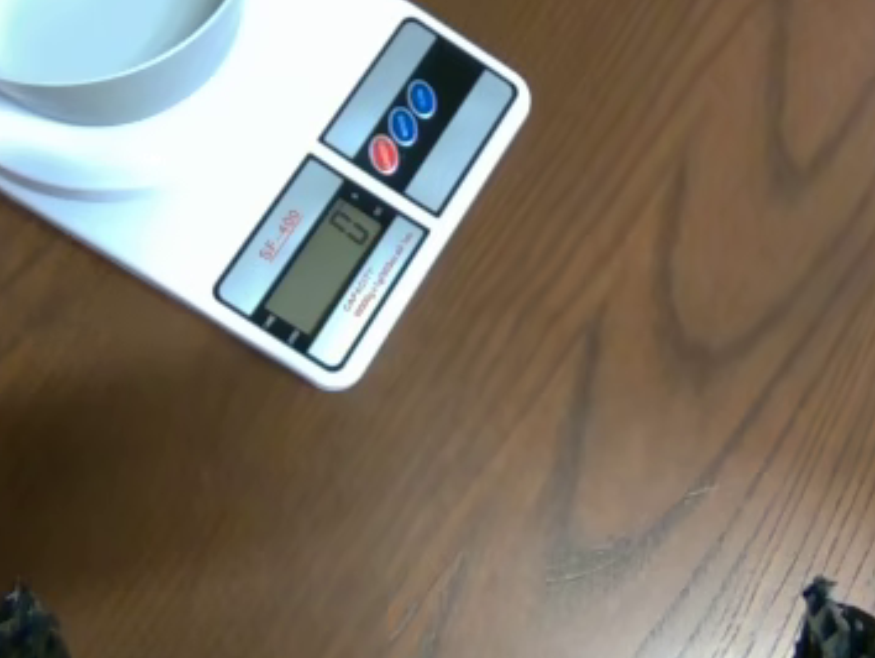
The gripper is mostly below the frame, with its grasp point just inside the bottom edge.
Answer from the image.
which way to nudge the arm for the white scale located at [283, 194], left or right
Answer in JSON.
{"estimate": "left"}
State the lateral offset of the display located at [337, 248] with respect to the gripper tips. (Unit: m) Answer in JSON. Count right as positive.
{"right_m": -0.036}
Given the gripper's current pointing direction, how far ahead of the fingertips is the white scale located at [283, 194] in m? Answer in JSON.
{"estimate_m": 0.230}
